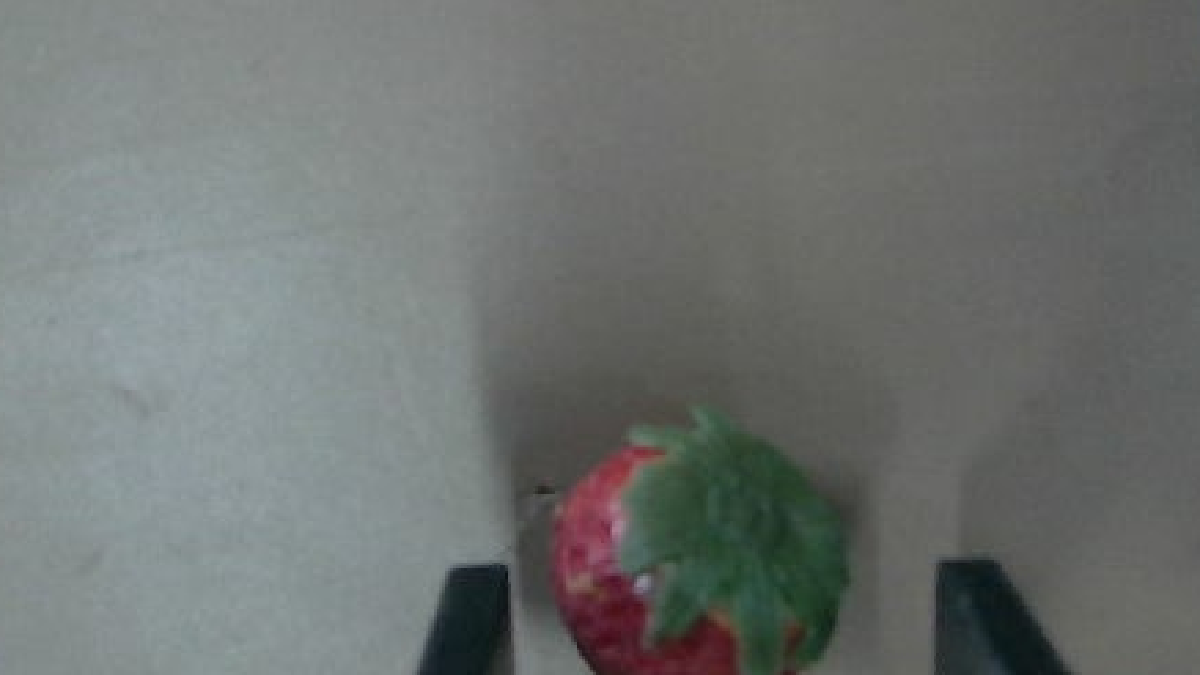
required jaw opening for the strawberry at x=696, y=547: 3.1 centimeters.
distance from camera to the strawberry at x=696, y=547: 13.6 centimeters.
